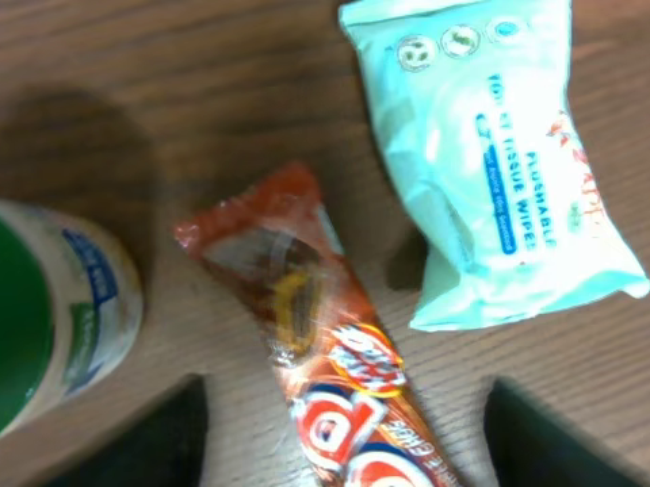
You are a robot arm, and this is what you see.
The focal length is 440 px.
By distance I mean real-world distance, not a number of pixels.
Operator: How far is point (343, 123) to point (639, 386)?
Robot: Approximately 160mm
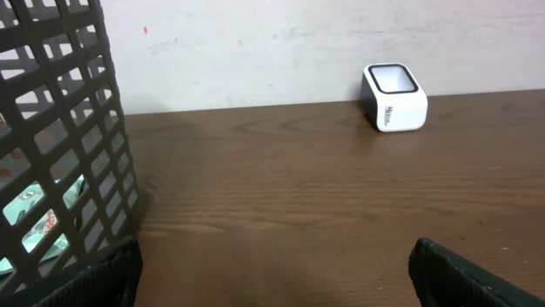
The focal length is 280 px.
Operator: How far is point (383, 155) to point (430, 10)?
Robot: Approximately 314mm
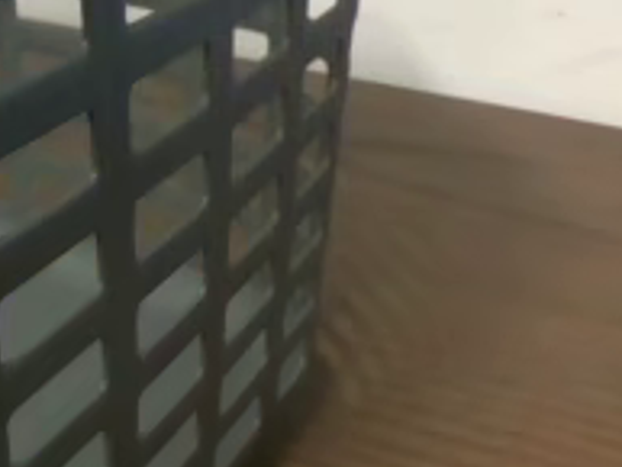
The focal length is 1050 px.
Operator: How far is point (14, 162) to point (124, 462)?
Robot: Approximately 75mm
